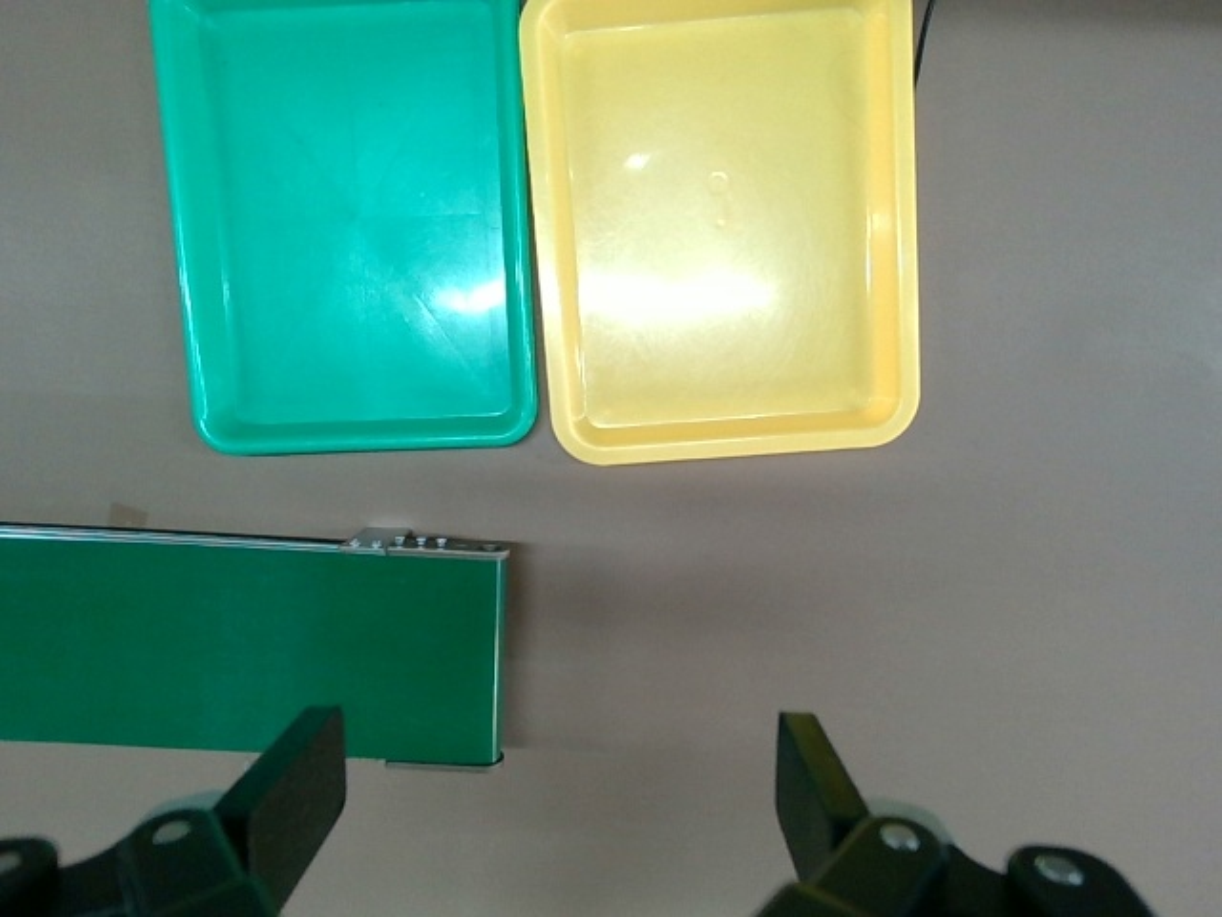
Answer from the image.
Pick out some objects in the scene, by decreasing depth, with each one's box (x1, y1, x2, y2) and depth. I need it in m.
green plastic tray: [149, 0, 537, 455], 0.540 m
yellow plastic tray: [521, 0, 918, 464], 0.537 m
green plastic tray: [0, 525, 508, 766], 0.510 m

